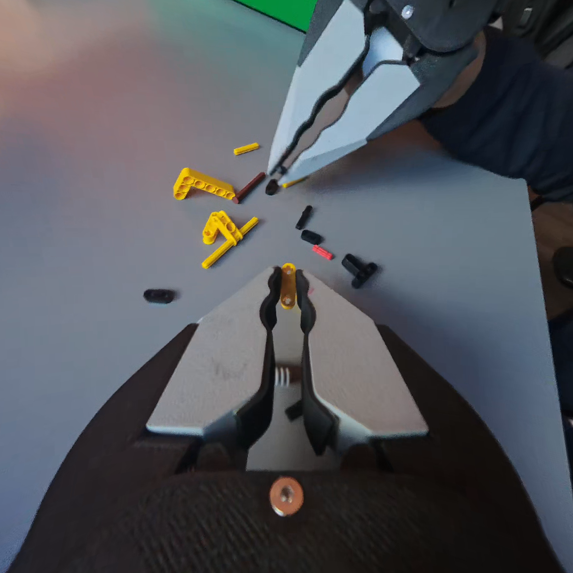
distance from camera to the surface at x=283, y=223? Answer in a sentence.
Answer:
It's 22.1 centimeters away.
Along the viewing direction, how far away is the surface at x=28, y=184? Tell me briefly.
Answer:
19.2 centimeters or so.
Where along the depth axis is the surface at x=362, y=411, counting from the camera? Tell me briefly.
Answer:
Around 6.7 centimeters.
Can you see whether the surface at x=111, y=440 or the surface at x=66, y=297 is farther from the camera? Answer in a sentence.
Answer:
The surface at x=66, y=297 is the more distant one.
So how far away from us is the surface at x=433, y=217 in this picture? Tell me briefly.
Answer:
25.8 centimeters or so.
